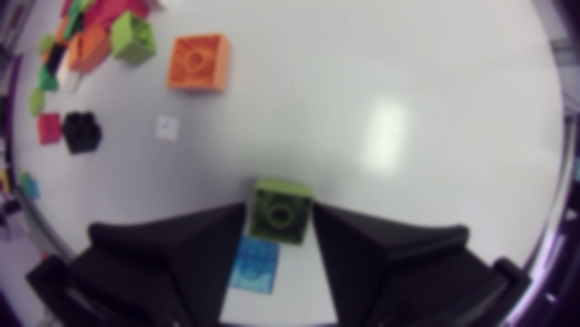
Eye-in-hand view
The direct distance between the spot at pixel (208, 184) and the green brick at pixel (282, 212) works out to 5.2 centimetres.
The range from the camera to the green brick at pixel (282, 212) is 12.5 centimetres.
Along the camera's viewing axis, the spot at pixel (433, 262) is 4.4 centimetres out.
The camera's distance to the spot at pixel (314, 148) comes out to 12.5 centimetres.
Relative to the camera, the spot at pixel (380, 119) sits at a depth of 12.1 centimetres.
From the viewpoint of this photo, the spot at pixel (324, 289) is 13.9 centimetres away.
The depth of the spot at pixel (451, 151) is 12.0 centimetres.
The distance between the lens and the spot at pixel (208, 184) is 13.1 centimetres.
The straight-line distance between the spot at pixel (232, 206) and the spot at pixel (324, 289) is 10.8 centimetres.
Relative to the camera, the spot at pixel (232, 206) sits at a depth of 10.8 centimetres.
